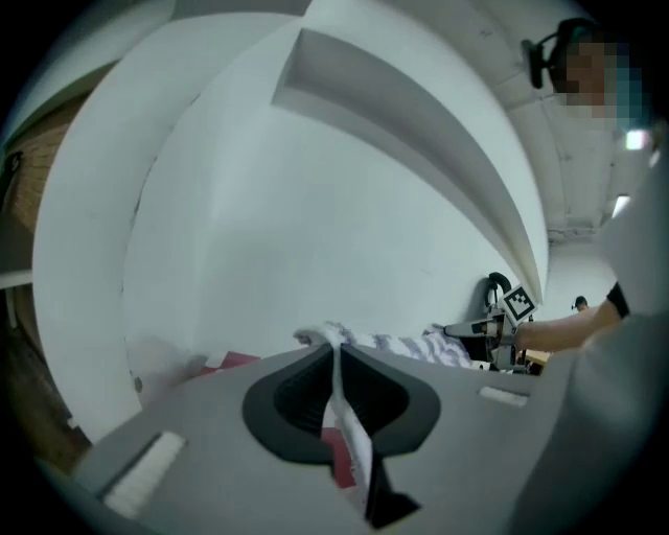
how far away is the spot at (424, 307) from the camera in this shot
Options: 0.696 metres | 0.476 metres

0.476 metres

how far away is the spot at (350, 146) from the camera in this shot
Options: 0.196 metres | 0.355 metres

0.355 metres

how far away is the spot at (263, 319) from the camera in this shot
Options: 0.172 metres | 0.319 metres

0.319 metres

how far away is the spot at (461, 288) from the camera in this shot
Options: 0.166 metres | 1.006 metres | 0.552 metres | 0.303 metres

0.552 metres

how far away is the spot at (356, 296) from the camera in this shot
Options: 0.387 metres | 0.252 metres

0.387 metres

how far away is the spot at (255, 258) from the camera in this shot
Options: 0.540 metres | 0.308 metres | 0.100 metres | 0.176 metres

0.308 metres

